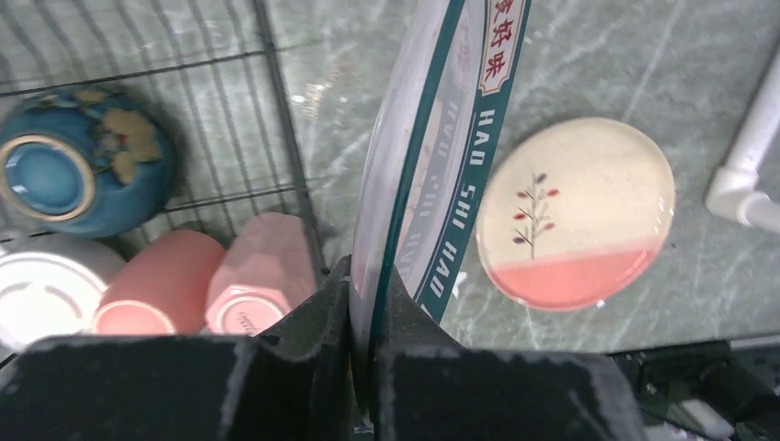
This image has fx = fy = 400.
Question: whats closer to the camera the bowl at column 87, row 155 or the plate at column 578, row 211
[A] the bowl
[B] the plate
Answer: A

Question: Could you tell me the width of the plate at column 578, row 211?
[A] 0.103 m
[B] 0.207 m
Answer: B

